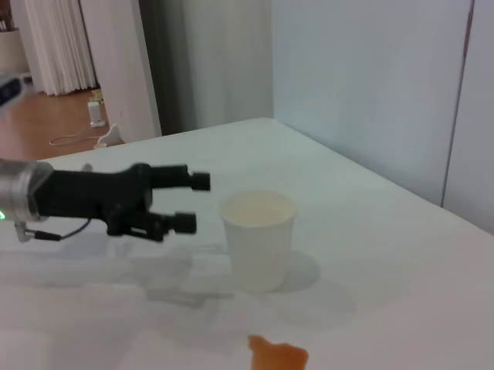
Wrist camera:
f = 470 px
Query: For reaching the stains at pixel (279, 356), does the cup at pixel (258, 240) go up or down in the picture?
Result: Down
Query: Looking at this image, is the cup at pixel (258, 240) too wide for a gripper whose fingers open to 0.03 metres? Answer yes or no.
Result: Yes
